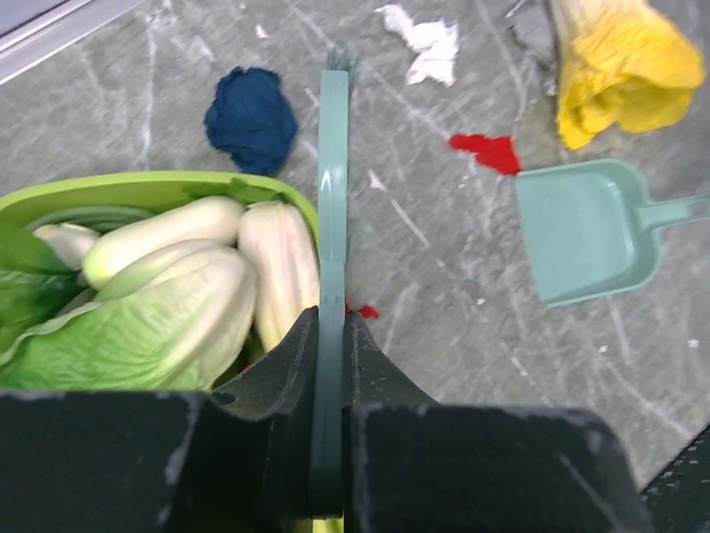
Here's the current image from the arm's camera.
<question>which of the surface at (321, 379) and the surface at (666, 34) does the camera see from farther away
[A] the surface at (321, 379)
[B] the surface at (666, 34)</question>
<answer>B</answer>
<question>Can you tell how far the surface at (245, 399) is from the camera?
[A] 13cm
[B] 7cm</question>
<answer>B</answer>
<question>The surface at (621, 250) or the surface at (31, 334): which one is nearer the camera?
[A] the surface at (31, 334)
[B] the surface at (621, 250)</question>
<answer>A</answer>
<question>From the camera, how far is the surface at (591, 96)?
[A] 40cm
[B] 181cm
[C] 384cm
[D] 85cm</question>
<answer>A</answer>
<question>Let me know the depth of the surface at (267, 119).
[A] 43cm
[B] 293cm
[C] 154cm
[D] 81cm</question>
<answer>A</answer>
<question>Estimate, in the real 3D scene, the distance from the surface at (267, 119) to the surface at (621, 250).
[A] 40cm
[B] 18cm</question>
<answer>A</answer>
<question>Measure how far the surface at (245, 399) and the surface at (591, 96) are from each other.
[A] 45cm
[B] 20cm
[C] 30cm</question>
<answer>A</answer>
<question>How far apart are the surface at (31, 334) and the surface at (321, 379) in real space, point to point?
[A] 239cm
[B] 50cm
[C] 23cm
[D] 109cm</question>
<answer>C</answer>
